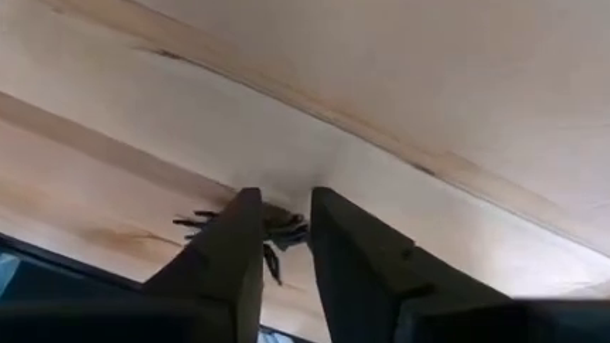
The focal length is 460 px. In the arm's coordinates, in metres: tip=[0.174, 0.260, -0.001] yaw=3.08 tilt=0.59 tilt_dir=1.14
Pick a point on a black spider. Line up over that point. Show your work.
Black spider: at (279, 231)
Going straight down, the gripper lands at: (297, 190)
Gap right in the picture ≈ -0.003 m
Gap up in the picture ≈ -0.022 m
Picture right, in the arm's axes = (cos(yaw), sin(yaw)) = (cos(3.08), sin(3.08)) = (-0.998, 0.062)
Picture up, in the arm's axes = (-sin(yaw), cos(yaw)) = (-0.062, -0.998)
Move = gap right × picture right + gap up × picture up = -0.003 × (-0.998, 0.062) + (-0.022) × (-0.062, -0.998) = (0.004, 0.022) m
New position = tip + move = (0.174, 0.260) + (0.004, 0.022) = (0.178, 0.282) m
Length of the move = √(0.004² + 0.022²) = 0.022 m
Lined up to begin with (within 0.02 m)? 0.022 ≥ 0.02, so no
